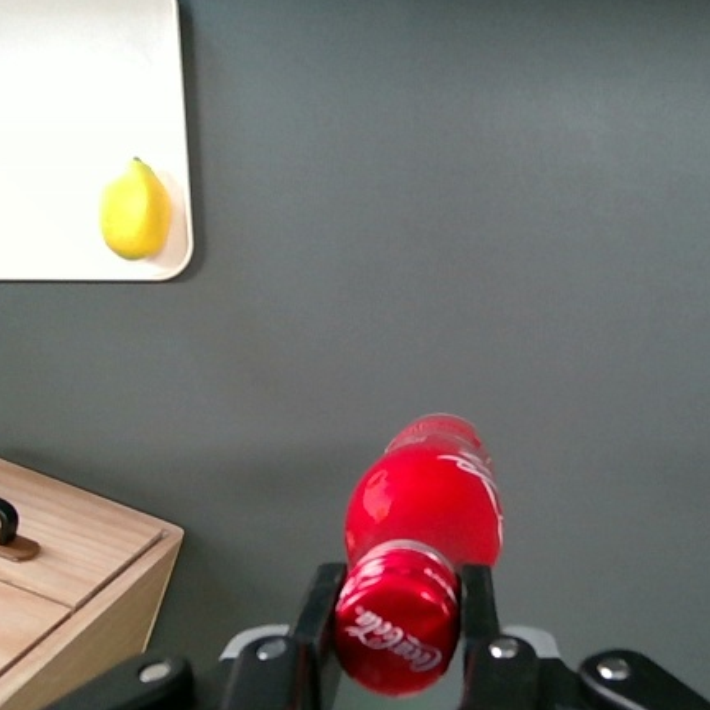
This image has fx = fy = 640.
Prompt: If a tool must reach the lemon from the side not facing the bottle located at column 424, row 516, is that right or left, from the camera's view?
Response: left

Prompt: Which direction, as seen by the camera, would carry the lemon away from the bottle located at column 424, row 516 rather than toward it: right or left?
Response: left

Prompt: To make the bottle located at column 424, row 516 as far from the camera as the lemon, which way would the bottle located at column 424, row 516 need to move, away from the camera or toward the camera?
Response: away from the camera

